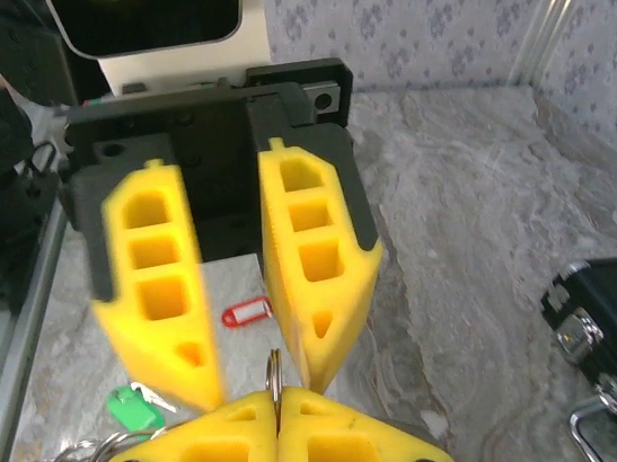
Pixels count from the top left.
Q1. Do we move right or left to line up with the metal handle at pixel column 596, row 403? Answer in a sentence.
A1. The metal handle at pixel column 596, row 403 is positioned to the gripper's right.

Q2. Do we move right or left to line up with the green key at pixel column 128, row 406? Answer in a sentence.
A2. The green key at pixel column 128, row 406 is positioned to the gripper's left.

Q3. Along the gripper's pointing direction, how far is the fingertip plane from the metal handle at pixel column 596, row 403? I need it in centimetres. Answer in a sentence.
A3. The metal handle at pixel column 596, row 403 lies ahead of the gripper tips, along the gripper axis, by 15.8 centimetres.

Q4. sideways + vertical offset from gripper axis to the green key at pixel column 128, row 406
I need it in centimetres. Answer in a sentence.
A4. Move the gripper 10.4 centimetres to the left and 16.5 centimetres down.

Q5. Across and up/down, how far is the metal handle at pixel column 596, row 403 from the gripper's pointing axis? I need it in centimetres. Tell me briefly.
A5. Move 22.4 centimetres to the right and 15.7 centimetres down.

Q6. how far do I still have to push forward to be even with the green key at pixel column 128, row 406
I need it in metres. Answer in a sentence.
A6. The forward offset of the green key at pixel column 128, row 406 from the gripper's fingertips along the gripper's pointing direction is 0.166 metres.

